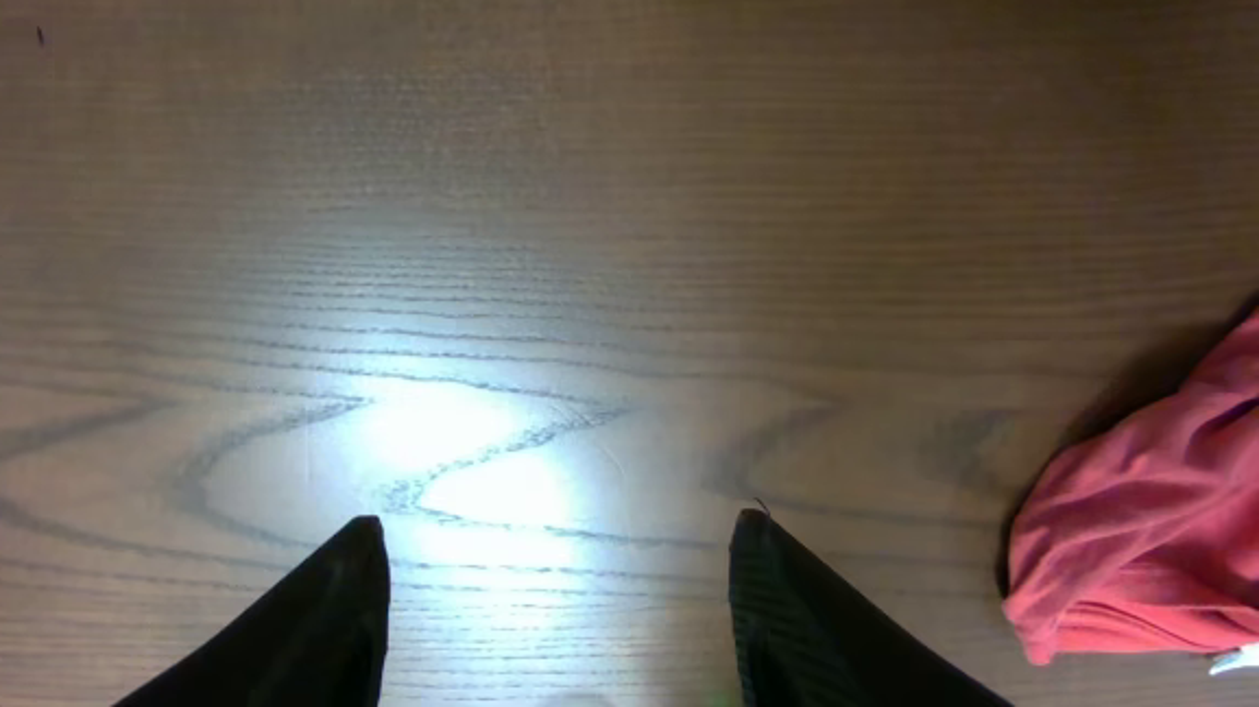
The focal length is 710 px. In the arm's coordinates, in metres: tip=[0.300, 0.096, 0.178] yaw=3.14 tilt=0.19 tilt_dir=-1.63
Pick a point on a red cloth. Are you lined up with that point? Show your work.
Red cloth: pixel (1135, 529)
Spot straight below the gripper: (552, 286)
Gap right in the picture ~ 0.234 m
Gap up in the picture ~ -0.095 m
Picture right, in the arm's axes = (cos(yaw), sin(yaw)) = (cos(3.14), sin(3.14)) = (-1.000, 0.002)
Picture up, in the arm's axes = (-sin(yaw), cos(yaw)) = (-0.002, -1.000)
Move = gap right * picture right + gap up * picture up = 0.234 * (-1.000, 0.002) + (-0.095) * (-0.002, -1.000) = (-0.234, 0.095) m
New position = tip + move = (0.300, 0.096) + (-0.234, 0.095) = (0.066, 0.191) m
Distance to move = sqrt((-0.234)**2 + 0.095**2) = 0.253 m
Lined up (within 0.02 m)? 0.253 >= 0.02, so no
